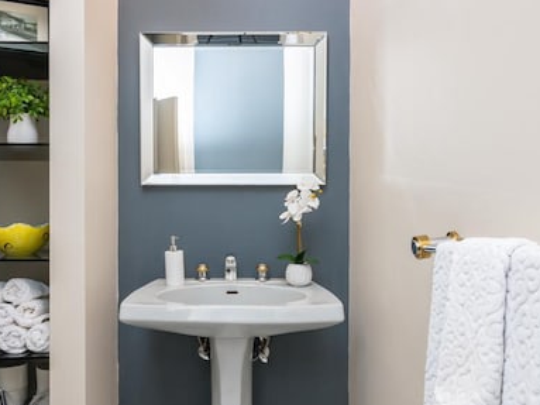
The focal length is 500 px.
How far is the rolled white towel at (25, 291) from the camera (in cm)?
167.8
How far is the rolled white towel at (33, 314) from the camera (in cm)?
165.2
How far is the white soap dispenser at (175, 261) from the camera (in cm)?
191.5
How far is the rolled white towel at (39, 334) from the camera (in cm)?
162.8
